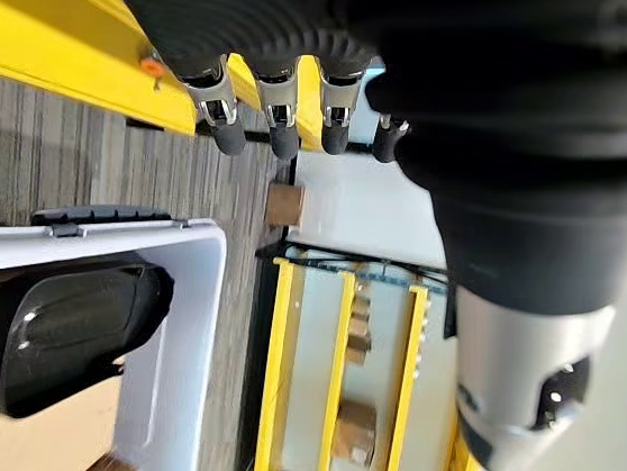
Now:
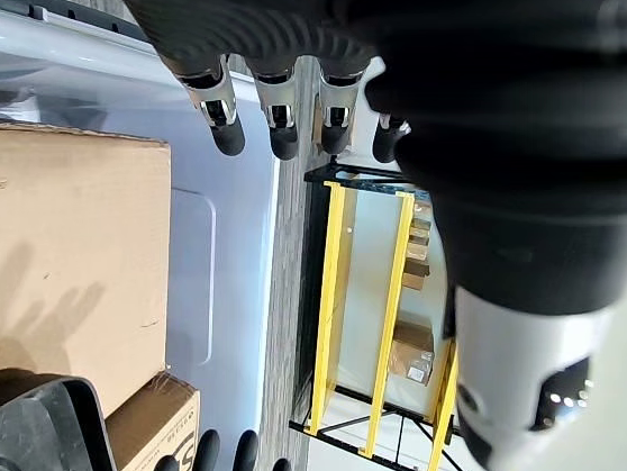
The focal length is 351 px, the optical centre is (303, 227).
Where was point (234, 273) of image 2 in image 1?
[178, 364]
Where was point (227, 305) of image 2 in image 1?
[170, 391]
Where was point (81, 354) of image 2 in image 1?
[47, 438]
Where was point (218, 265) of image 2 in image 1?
[165, 357]
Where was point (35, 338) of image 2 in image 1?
[19, 425]
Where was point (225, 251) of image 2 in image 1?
[172, 345]
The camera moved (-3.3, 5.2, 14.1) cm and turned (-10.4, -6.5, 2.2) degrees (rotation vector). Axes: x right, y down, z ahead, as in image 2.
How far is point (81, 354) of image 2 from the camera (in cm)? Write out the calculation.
In image 1: (47, 438)
Lens distortion: small
Corrected for the turn = (47, 438) rotated by (10.4, 6.5, -2.2) degrees = (127, 356)
Parallax in x = 127 - 81 = 46 px
Pixels from centre = 127 - 303 = -176 px
Depth = (focal length * move right - pixels from centre * move ahead) / parallax = (351 * (-3.3) - (-176) * 14.1) / 46 = (-1158.3 - (-2481.6)) / 46 = 1323.3 / 46 = 28.8 cm
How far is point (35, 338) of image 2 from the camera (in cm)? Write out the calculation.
In image 1: (19, 425)
Lens distortion: small
Corrected for the turn = (19, 425) rotated by (10.4, 6.5, -2.2) degrees = (103, 345)
Parallax in x = 103 - 35 = 68 px
Pixels from centre = 103 - 303 = -200 px
Depth = (focal length * move right - pixels from centre * move ahead) / parallax = (351 * (-3.3) - (-200) * 14.1) / 68 = (-1158.3 - (-2820)) / 68 = 1661.7 / 68 = 24.4 cm
